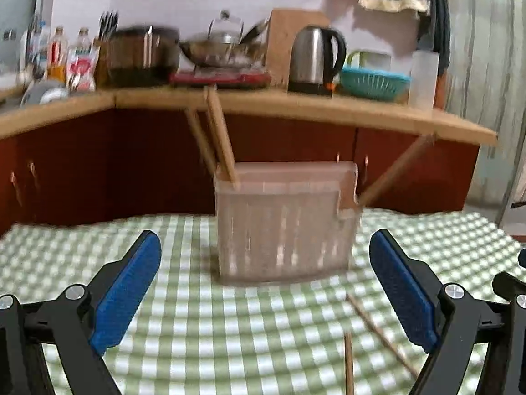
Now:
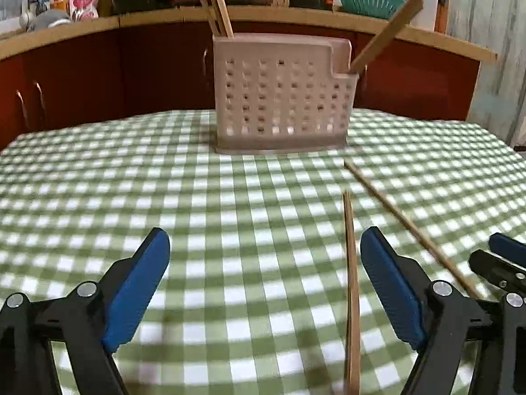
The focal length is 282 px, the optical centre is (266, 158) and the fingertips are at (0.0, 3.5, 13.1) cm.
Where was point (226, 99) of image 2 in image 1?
[228, 243]
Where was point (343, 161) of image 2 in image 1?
[344, 292]
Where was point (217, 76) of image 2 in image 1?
[219, 221]
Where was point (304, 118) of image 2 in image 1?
[307, 255]
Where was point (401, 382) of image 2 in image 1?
out of view
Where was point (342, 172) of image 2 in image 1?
[344, 306]
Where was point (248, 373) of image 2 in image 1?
out of view
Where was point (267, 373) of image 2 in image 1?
out of view
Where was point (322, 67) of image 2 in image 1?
[328, 210]
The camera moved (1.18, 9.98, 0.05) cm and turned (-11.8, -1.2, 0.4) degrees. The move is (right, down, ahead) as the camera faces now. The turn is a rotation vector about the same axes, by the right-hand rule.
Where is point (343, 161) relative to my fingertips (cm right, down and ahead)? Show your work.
In image 1: (344, 292)
Lens distortion: too large to triangulate
Estimated depth ≈ 35.6 cm
Right of the camera ≈ 9.9 cm
Down from the camera ≈ 0.4 cm
Offset = (right, down, depth) − fingertips = (9.9, 0.4, 35.6) − (0.0, 3.5, 13.1) = (9.9, -3.1, 22.5) cm
Between the fingers? no
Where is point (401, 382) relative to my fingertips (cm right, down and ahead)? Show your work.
In image 1: out of view, so can't triangulate
Estimated depth ≈ 11.7 cm
Right of the camera ≈ 8.4 cm
Down from the camera ≈ 13.9 cm
Offset = (right, down, depth) − fingertips = (8.4, 13.9, 11.7) − (0.0, 3.5, 13.1) = (8.4, 10.4, -1.4) cm
Between the fingers? no
